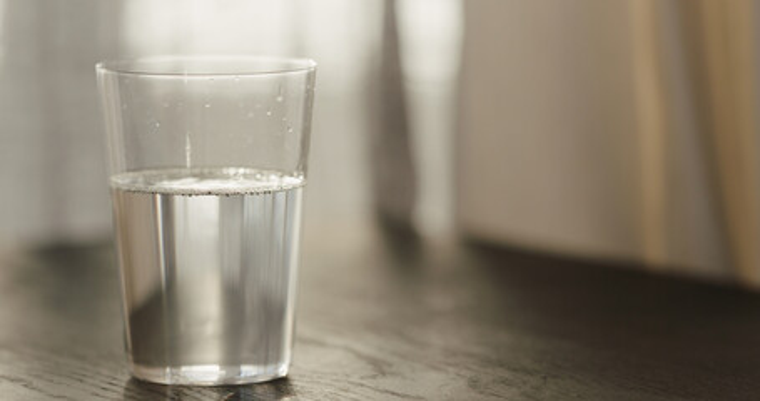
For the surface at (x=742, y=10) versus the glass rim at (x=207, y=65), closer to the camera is the glass rim at (x=207, y=65).
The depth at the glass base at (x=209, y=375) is 75 centimeters.
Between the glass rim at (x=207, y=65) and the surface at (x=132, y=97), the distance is 7 centimeters.
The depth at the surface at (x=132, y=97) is 74 centimeters.
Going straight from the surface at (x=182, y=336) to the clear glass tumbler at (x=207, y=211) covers 5 centimeters.
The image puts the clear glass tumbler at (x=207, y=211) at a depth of 74 centimeters.
